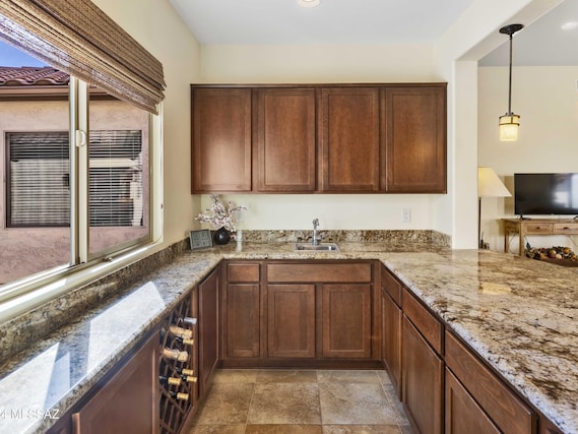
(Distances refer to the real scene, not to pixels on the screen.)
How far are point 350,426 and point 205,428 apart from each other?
0.86 m

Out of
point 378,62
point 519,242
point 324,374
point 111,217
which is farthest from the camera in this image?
point 519,242

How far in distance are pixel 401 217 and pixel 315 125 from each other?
1204 millimetres

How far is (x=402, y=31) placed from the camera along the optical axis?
2.94 metres

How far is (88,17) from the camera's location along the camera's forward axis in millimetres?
1452

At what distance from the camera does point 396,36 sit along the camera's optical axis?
305cm

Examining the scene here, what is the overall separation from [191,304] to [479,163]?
13.3 ft

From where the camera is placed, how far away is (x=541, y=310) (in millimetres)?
1325

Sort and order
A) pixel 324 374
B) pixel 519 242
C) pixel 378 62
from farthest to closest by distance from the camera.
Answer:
1. pixel 519 242
2. pixel 378 62
3. pixel 324 374

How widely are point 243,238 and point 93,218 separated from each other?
162 centimetres

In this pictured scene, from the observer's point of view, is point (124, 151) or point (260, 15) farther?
point (260, 15)

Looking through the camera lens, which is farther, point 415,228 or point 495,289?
point 415,228

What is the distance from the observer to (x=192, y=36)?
9.92 ft

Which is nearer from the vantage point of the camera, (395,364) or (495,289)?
(495,289)

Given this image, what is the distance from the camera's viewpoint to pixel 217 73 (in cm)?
328

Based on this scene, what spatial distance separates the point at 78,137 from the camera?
159 centimetres

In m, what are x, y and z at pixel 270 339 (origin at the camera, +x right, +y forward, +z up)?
(-0.14, 2.70, -0.95)

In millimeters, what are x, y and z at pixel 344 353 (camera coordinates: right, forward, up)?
(431, 2678, -1047)

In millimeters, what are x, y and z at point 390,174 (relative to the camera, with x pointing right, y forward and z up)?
(861, 2939, 361)

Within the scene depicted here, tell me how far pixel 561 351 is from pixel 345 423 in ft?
4.84

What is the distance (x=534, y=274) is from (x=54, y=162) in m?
2.45

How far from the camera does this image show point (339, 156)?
295cm

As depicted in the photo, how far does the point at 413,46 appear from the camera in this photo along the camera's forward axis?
10.5 ft
